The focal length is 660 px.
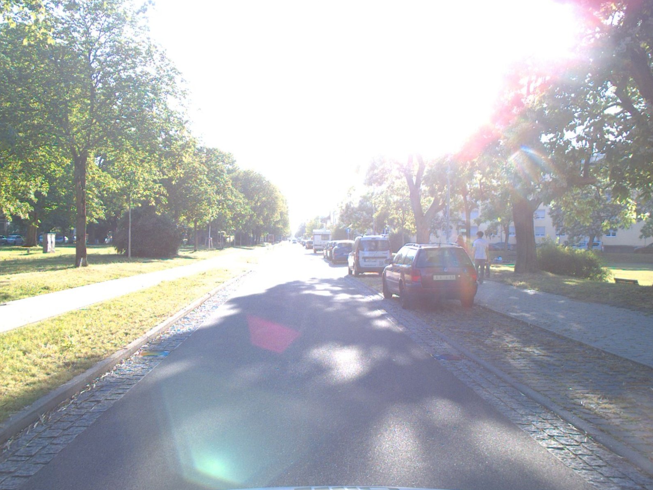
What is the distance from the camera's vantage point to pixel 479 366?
9.00 metres

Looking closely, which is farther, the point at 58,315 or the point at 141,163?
the point at 141,163

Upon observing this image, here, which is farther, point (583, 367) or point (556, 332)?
point (556, 332)

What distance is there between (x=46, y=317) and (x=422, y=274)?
316 inches

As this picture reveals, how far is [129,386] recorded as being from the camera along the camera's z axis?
285 inches

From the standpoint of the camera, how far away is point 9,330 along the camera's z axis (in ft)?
32.5

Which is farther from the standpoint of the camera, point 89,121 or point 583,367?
point 89,121

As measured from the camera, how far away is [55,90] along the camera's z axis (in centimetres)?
2085

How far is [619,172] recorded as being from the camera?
17599 millimetres

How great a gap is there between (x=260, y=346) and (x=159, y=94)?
19.0 m

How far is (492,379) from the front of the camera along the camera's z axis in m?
8.04

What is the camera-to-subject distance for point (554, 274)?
24.9 metres

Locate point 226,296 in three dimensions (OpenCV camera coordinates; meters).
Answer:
(-2.83, 1.39, 18.64)

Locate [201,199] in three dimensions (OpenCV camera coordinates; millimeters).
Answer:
(-8415, -2909, 44419)

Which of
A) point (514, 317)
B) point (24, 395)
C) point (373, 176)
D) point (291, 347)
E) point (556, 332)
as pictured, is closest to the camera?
point (24, 395)

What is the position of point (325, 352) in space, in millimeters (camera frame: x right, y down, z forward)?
(-13, 1462, 9453)

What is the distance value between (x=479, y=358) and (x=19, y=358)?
6.07 meters

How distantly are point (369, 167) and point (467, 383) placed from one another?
3698cm

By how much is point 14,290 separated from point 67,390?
34.5ft

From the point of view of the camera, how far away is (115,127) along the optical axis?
23217mm

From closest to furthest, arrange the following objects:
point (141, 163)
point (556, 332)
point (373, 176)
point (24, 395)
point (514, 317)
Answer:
point (24, 395)
point (556, 332)
point (514, 317)
point (141, 163)
point (373, 176)

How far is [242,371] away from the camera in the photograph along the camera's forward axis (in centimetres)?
811

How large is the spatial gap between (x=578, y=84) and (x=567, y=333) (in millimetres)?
9156
